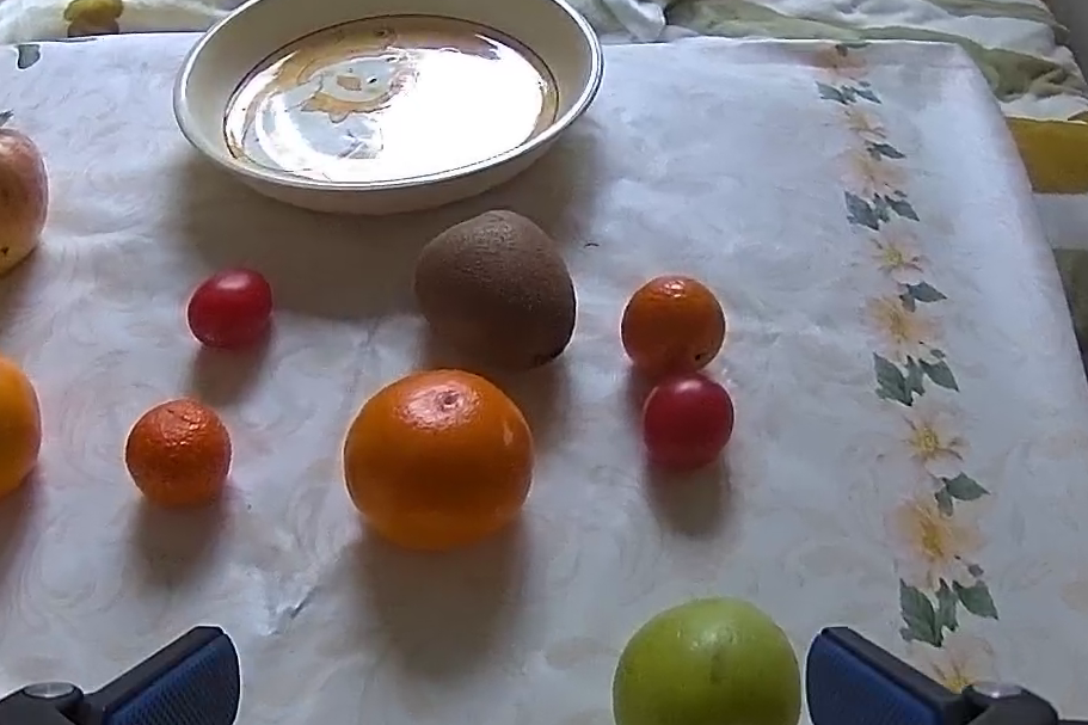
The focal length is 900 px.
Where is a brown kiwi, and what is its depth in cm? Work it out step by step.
Pixel: (493, 286)
Opposite edges: (461, 223), (533, 367)
Apparent size = sqrt((533 - 461)^2 + (367 - 223)^2) = 161 px
Actual size: about 5.8 cm
Depth = focal length * actual size / apparent size = 900 * 5.8 / 161 = 32.4 cm
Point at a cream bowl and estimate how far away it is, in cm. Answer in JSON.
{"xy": [387, 86], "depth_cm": 41.6}
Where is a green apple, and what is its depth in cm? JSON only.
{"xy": [706, 695], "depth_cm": 21.4}
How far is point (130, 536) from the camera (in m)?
0.283
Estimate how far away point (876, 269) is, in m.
0.360
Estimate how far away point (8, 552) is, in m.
0.277
